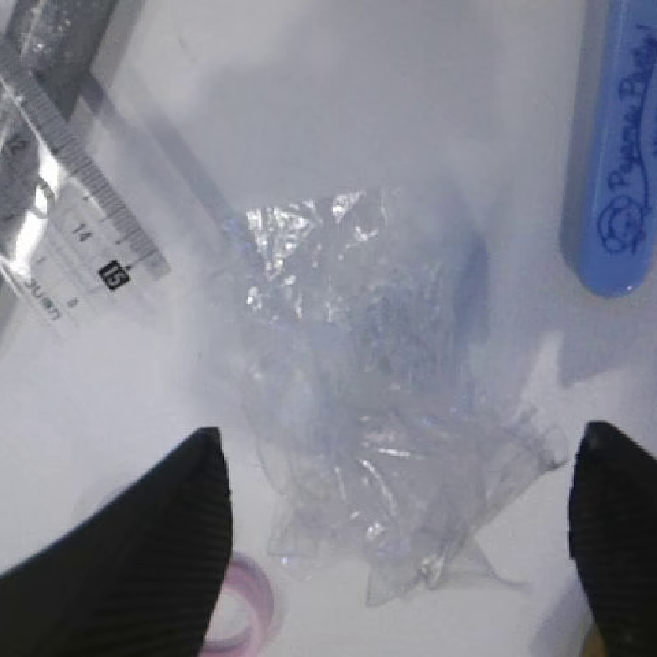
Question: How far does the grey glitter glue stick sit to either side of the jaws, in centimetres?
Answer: left 6.3

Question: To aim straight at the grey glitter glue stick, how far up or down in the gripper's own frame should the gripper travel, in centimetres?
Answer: up 6.2

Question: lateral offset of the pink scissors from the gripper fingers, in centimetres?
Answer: left 3.9

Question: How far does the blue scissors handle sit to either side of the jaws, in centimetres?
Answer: right 4.6

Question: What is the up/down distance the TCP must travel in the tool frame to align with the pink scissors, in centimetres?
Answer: down 7.3

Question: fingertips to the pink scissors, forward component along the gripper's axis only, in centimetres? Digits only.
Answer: 2.7

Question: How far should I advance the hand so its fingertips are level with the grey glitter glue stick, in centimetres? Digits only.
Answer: 4.1

